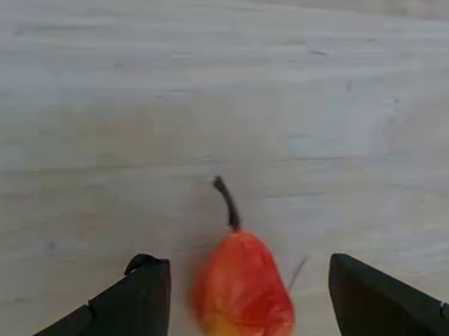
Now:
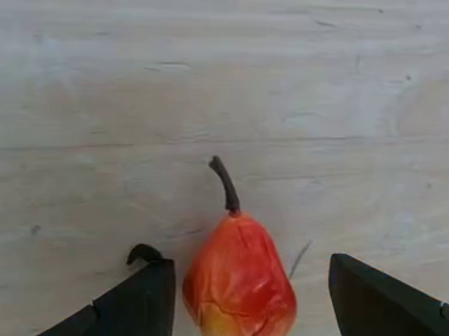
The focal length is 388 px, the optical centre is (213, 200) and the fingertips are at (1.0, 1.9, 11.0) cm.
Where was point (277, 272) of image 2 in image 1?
[276, 284]
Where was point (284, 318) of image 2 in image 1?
[284, 327]
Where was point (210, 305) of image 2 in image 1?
[214, 315]
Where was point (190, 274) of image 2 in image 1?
[195, 286]
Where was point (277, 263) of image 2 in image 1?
[276, 276]
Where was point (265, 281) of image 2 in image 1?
[266, 293]
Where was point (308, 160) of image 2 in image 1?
[305, 178]
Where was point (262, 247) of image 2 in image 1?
[261, 260]
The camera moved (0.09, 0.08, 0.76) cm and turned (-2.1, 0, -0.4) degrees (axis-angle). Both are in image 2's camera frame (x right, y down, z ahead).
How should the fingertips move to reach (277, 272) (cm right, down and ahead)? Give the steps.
Same point in image 1: (276, 284)
Lens distortion: small
Corrected for the turn = (276, 284) rotated by (2.1, 0, 0.4) degrees = (275, 270)
Shift in x = 275 − 277 = -2 px, too small to triangulate
Depth by eye ≈ 9.7 cm
Right of the camera = (x − centre x) × depth / focal length = (277 − 213) × 9.7 / 388 = 1.6 cm
Down from the camera = (y − centre y) × depth / focal length = (272 − 200) × 9.7 / 388 = 1.8 cm
Offset = (right, down, depth) − fingertips = (1.6, 1.8, 9.7) − (1.0, 1.9, 11.0) = (0.6, -0.1, -1.3) cm
Is that point where the fingertips would close? yes
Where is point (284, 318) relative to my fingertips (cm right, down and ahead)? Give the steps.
Same point in image 1: (284, 327)
Lens distortion: small
Corrected for the turn = (284, 327) rotated by (2.1, 0, 0.4) degrees = (282, 312)
Shift in y = 312 − 318 = -6 px, too small to triangulate
Depth by eye ≈ 9.6 cm
Right of the camera = (x − centre x) × depth / focal length = (284 − 213) × 9.6 / 388 = 1.8 cm
Down from the camera = (y − centre y) × depth / focal length = (318 − 200) × 9.6 / 388 = 2.9 cm
Offset = (right, down, depth) − fingertips = (1.8, 2.9, 9.6) − (1.0, 1.9, 11.0) = (0.8, 1.0, -1.4) cm
Is that point where the fingertips would close? yes
